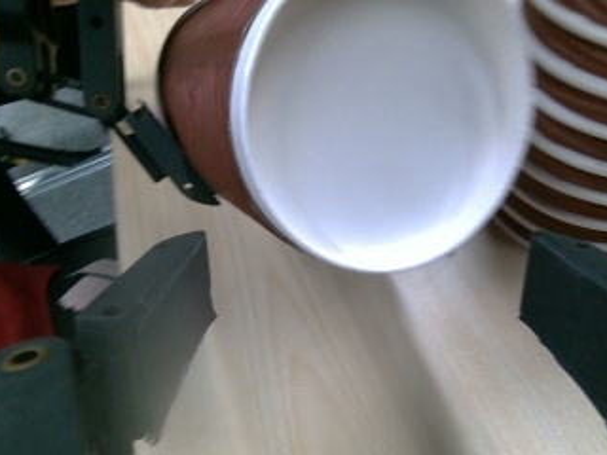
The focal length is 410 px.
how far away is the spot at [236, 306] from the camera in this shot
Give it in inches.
7.5in

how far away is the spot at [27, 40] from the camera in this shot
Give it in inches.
3.9in

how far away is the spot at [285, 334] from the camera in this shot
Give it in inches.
7.0in

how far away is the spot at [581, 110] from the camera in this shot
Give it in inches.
4.6in

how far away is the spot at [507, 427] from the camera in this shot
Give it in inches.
5.5in

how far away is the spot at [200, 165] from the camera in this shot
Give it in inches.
4.7in

